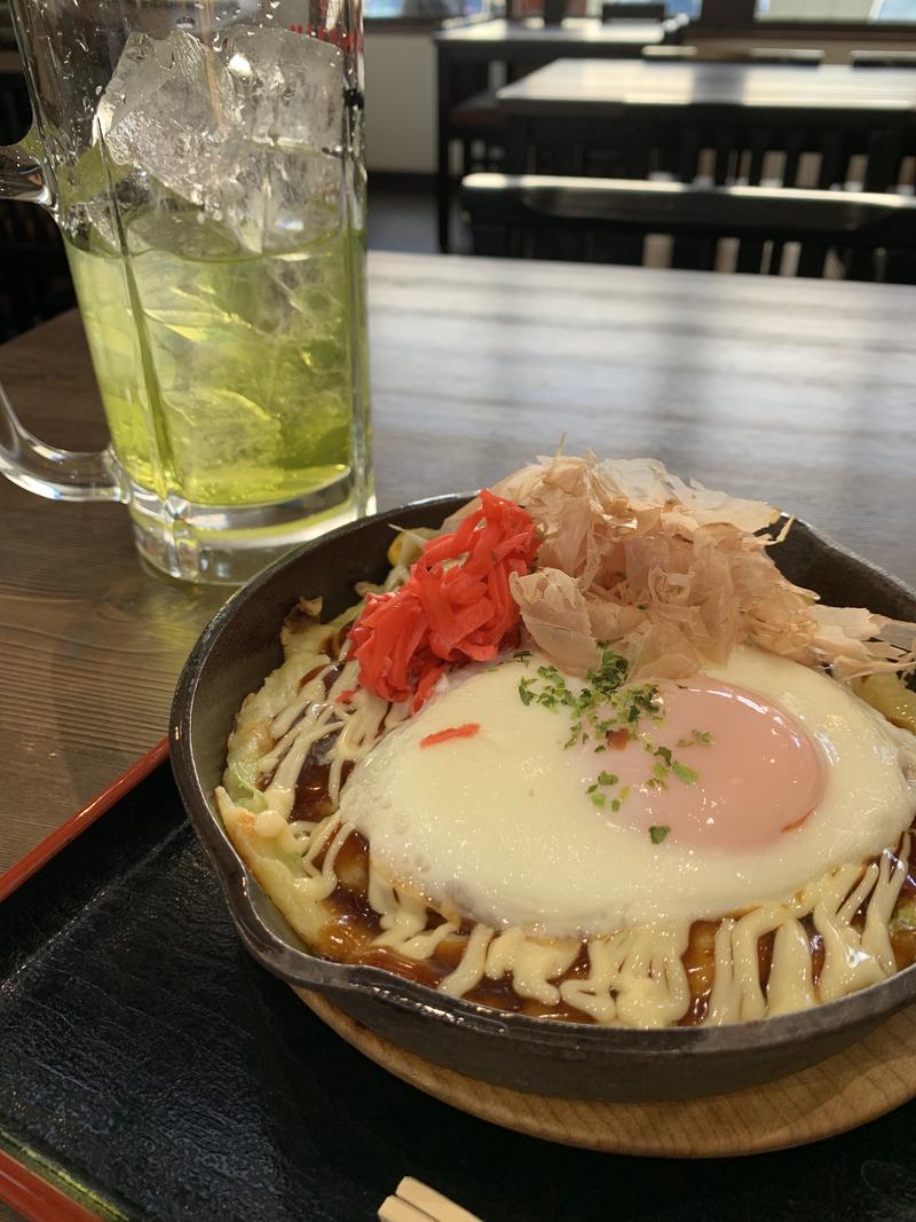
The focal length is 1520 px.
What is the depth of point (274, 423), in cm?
39.1
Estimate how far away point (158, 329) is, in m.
0.376
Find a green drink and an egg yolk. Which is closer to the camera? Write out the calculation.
Green drink: at (222, 362), depth ≈ 38.0 cm
Egg yolk: at (716, 766), depth ≈ 31.5 cm
Comparison: 31.5 < 38.0
Answer: egg yolk
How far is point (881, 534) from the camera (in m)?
0.447
